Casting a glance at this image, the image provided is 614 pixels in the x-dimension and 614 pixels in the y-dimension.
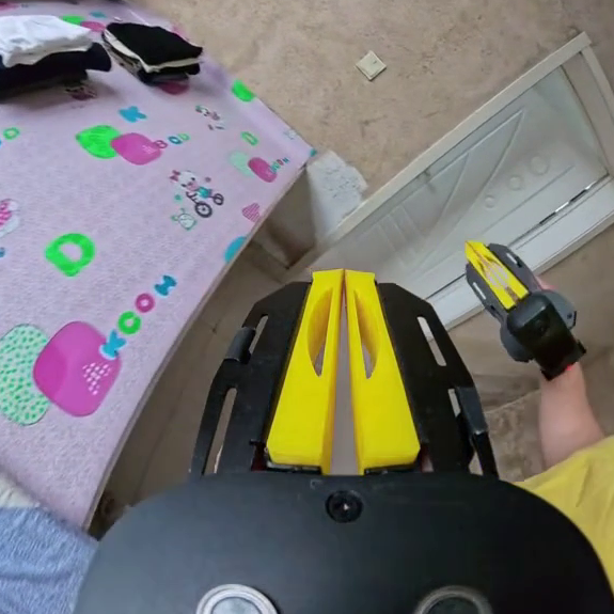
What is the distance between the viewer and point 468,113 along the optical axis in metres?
1.24

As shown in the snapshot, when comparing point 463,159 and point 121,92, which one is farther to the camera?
point 463,159

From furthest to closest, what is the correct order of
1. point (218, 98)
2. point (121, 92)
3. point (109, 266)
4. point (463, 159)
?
point (463, 159) → point (218, 98) → point (121, 92) → point (109, 266)

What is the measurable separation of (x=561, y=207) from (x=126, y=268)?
2776mm

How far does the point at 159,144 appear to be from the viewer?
2.976 ft

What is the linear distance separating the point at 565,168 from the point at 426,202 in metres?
1.22

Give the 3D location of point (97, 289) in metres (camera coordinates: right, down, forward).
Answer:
(-0.457, -0.026, 0.582)

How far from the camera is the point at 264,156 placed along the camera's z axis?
1.37m

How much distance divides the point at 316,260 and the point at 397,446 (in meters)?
2.10

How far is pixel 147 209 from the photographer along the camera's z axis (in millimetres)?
766

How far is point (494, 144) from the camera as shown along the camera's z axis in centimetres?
174.2

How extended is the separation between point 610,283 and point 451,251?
148.5 centimetres

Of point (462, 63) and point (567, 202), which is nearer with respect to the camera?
point (462, 63)

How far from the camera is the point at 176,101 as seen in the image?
1.10 m

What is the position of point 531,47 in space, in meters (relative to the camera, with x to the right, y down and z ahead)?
(1.089, -1.314, 0.865)

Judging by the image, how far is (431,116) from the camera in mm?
1304

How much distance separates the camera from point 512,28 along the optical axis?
0.83 m

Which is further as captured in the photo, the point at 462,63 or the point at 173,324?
the point at 462,63

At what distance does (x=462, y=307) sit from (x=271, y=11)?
2.41m

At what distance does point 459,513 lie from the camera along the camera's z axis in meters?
0.04

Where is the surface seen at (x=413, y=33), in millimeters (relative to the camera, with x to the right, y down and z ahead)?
(471, -1343, 1030)

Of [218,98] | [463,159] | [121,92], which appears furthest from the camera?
[463,159]

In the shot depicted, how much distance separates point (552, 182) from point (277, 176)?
2151mm
